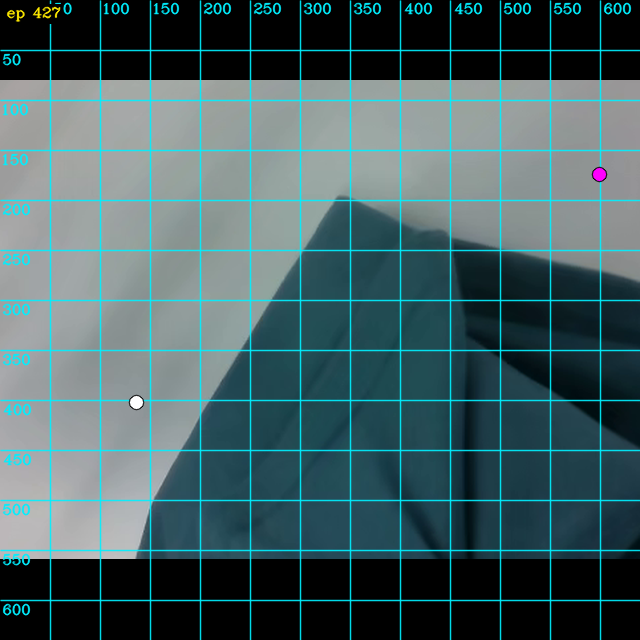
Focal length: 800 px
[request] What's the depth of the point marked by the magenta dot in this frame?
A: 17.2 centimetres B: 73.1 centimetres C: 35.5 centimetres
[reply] C
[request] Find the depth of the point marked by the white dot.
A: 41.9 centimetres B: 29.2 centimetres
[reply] A
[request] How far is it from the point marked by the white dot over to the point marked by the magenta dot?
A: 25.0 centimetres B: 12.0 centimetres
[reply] A
